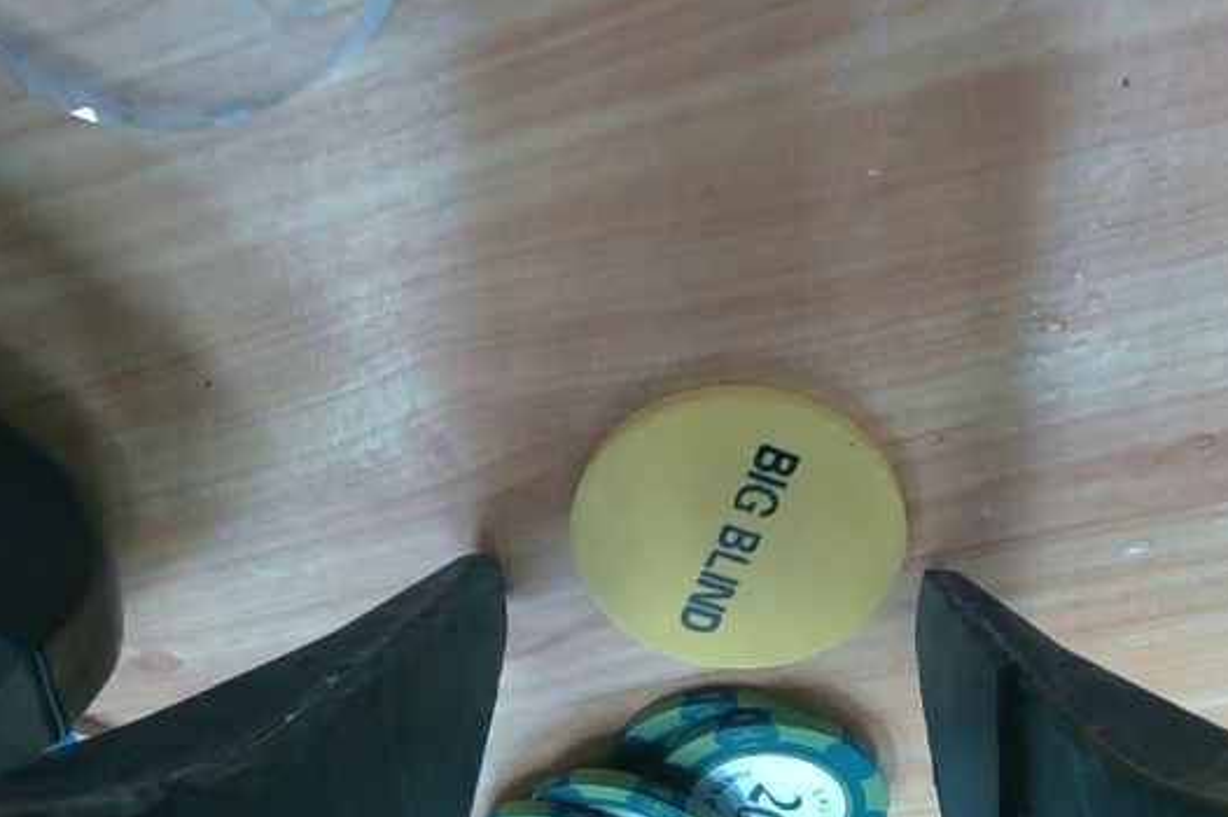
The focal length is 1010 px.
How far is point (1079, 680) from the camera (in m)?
0.10
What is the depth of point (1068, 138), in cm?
11.4
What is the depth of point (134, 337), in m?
0.13
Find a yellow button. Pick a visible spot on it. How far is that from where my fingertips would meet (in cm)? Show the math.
Where the fingertips would meet: at (706, 580), depth ≈ 14.9 cm
Yellow button: at (738, 512), depth ≈ 14.0 cm
Ahead = object depth - fingertip depth = 14.0 - 14.9 = -0.9 cm
Right of the fingertips ≈ 0.5 cm
Down from the fingertips ≈ -1.1 cm
Distance = √(ahead² + right² + down²) = √((-0.9)² + 0.5² + (-1.1)²) = 1.5 cm
